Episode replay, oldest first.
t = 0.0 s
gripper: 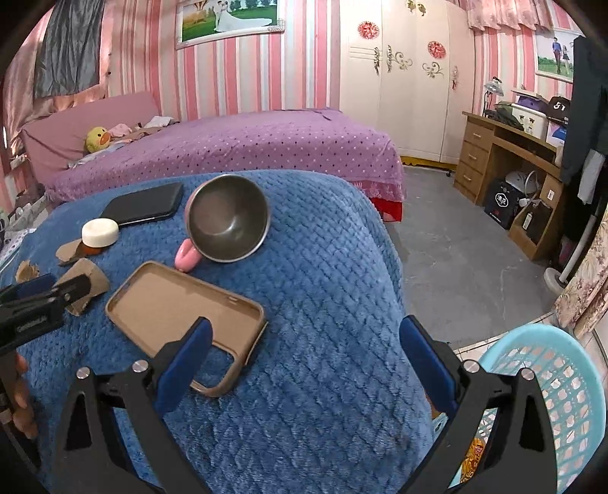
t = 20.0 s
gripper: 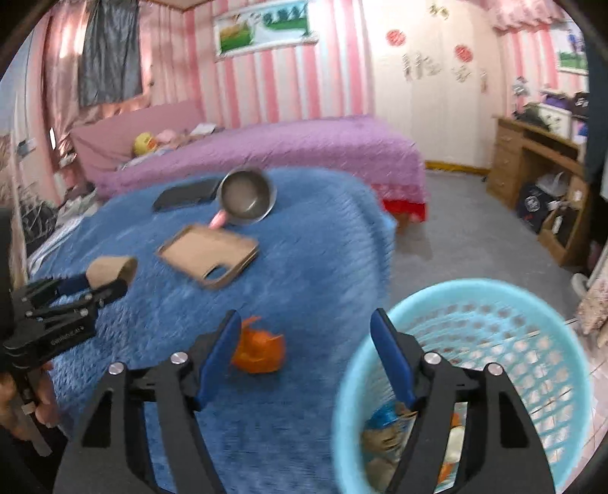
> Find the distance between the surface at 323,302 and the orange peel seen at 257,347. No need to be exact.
around 8 centimeters
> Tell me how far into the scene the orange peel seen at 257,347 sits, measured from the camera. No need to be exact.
around 13 centimeters
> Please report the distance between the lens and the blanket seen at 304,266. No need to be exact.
around 23 centimeters
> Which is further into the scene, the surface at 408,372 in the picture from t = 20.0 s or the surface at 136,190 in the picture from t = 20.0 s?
the surface at 136,190 in the picture from t = 20.0 s
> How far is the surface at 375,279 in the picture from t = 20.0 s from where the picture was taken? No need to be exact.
around 30 centimeters
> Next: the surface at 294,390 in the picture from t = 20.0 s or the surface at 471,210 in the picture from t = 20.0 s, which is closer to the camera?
the surface at 294,390 in the picture from t = 20.0 s
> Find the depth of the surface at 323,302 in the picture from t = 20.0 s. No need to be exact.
around 19 centimeters
